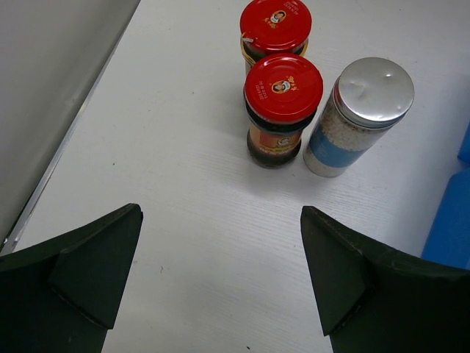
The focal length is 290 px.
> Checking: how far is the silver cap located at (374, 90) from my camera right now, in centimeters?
21.8 centimeters
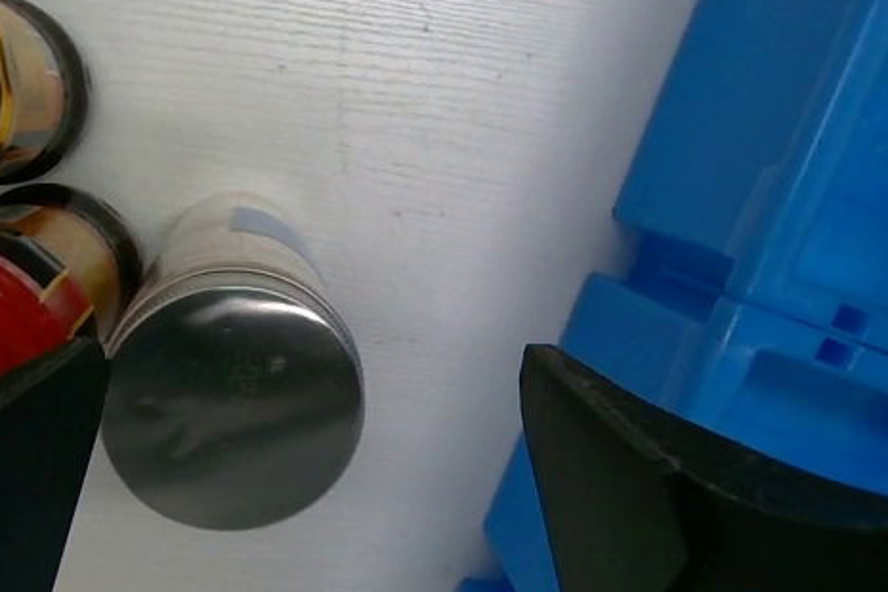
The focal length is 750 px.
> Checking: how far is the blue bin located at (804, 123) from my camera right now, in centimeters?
20.6 centimeters
